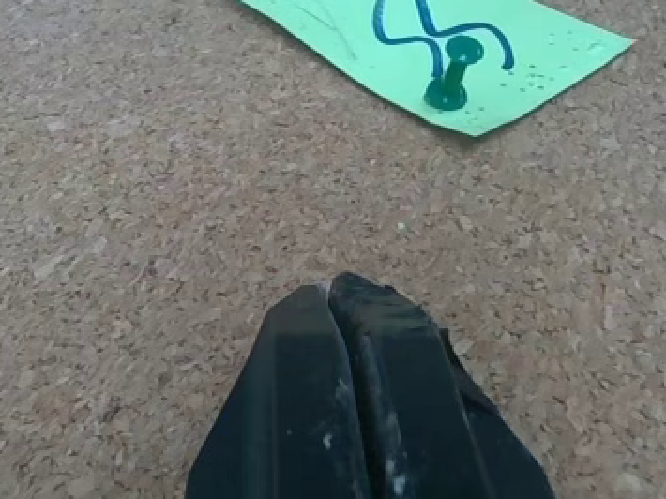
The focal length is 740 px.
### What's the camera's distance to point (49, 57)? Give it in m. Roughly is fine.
0.15 m

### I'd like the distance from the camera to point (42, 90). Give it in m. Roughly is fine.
0.14 m

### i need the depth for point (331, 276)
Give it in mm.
114 mm

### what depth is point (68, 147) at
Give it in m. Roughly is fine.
0.13 m

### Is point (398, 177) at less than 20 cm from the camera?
Yes

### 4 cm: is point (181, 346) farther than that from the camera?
Yes

